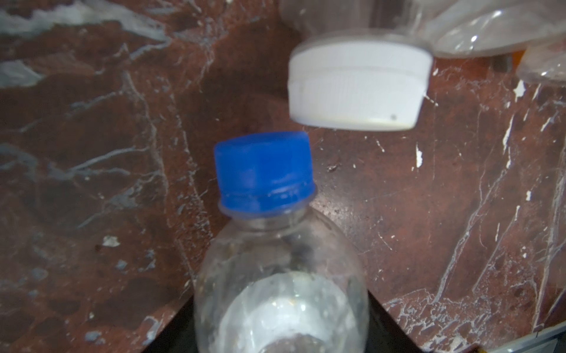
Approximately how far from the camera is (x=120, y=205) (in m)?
0.09

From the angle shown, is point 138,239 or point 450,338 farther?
point 450,338

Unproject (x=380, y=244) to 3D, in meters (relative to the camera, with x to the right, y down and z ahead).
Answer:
(0.063, 0.041, 0.127)

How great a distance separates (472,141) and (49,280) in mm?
236

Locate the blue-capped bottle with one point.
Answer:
(276, 275)

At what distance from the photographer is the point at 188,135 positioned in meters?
0.09

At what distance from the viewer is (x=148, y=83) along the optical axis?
78 millimetres

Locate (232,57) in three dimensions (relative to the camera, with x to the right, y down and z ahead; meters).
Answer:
(-0.021, -0.047, 0.084)

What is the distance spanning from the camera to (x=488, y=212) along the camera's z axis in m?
0.15

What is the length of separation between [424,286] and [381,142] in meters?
0.11

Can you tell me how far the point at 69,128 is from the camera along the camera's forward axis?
0.248 ft

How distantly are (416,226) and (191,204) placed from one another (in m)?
0.14

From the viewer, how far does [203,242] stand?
98 millimetres

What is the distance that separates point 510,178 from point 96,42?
0.820 ft

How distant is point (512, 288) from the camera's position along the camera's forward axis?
0.583 feet

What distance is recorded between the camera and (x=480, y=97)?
4.78 inches

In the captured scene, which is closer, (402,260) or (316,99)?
(316,99)

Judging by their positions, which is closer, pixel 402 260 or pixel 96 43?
pixel 96 43
